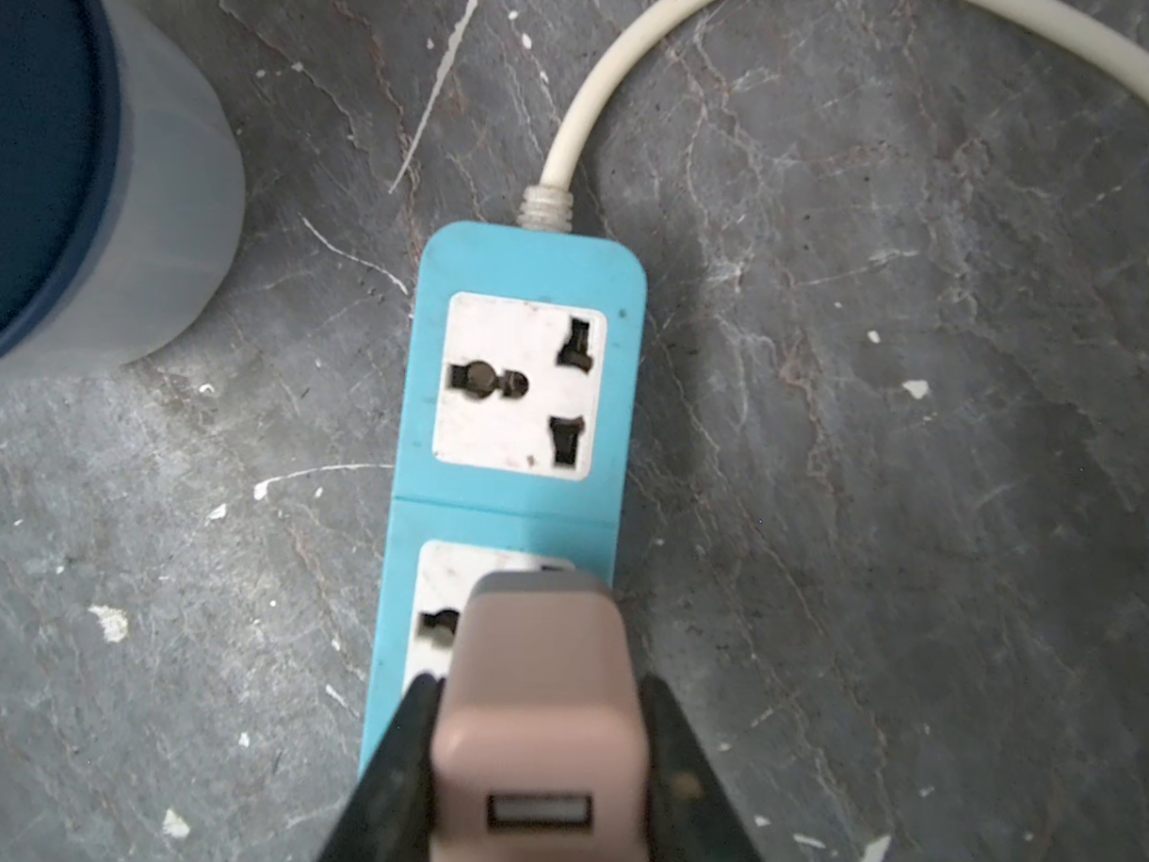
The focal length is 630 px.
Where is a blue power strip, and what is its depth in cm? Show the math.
Pixel: (536, 301)
Opposite edges: (393, 490), (619, 517)
Apparent span = √((619 − 393)² + (517 − 490)²) = 228 px
Physical span ≈ 4.7 cm
Depth = focal length × physical span ÷ apparent span = 630 × 4.7 ÷ 228 = 13.0 cm
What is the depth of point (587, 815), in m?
0.07
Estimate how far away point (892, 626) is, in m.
0.16
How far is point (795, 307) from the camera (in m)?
0.16
